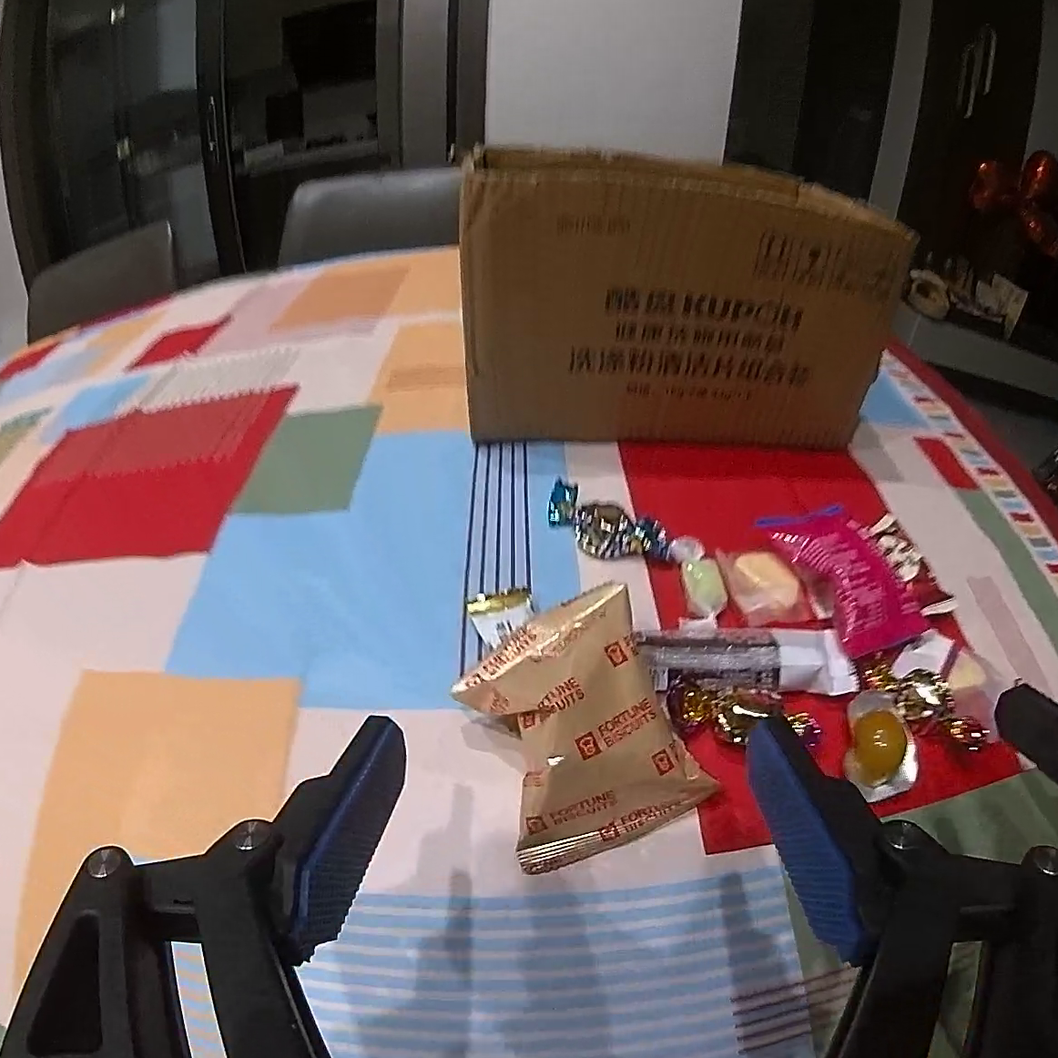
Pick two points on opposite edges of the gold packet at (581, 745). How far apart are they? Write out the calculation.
True size ≈ 7.7 cm
Opposite edges: (525, 624), (626, 840)
Size in pixels = √((626 − 525)² + (840 − 624)²) = 238 px
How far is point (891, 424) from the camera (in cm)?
36.1
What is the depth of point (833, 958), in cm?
13.5
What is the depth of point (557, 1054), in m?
0.117
